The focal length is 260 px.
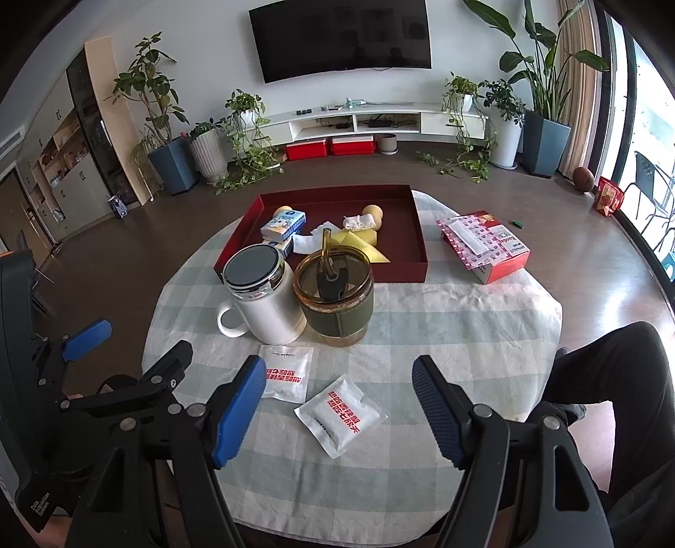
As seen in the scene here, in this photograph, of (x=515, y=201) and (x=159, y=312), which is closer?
(x=159, y=312)

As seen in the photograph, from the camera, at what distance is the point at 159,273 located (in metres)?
1.281

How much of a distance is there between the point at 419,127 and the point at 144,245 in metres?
2.272

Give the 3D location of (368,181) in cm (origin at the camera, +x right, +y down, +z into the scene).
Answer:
(19.8, -73.0, 157.9)

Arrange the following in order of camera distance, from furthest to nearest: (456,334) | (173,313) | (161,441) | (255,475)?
(173,313), (456,334), (255,475), (161,441)

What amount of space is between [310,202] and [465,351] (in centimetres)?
46.1

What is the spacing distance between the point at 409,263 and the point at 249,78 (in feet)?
7.353

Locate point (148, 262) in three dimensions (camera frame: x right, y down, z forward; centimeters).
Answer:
(-128.3, -20.2, 139.2)

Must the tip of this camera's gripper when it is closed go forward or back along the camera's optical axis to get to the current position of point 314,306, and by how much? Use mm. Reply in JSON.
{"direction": "forward", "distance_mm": 135}

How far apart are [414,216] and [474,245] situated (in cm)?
14.5

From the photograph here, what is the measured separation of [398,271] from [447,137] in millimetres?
2208

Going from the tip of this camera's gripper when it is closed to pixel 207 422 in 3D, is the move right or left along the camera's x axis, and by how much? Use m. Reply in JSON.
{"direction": "left", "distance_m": 0.044}

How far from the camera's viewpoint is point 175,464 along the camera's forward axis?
0.048 metres

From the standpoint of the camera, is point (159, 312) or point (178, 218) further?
point (178, 218)

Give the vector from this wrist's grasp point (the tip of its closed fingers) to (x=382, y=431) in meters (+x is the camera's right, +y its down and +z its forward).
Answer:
(0.049, 0.120, 0.131)

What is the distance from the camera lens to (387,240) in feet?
1.517

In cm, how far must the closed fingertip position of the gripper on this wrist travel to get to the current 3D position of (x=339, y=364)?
20.1

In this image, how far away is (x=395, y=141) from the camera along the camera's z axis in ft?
5.861

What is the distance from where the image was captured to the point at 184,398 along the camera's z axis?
30.6 centimetres

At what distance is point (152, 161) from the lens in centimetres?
170.8

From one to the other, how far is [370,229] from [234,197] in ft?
5.328

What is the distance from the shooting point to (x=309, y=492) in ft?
0.724

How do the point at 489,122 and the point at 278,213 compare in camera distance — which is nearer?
the point at 278,213

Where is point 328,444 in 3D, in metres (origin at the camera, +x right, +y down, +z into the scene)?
(-0.011, 0.169, 0.253)

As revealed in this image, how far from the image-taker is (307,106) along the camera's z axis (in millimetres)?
1729

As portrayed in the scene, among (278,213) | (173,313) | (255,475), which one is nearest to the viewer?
(255,475)

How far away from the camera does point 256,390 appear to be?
4.02 inches
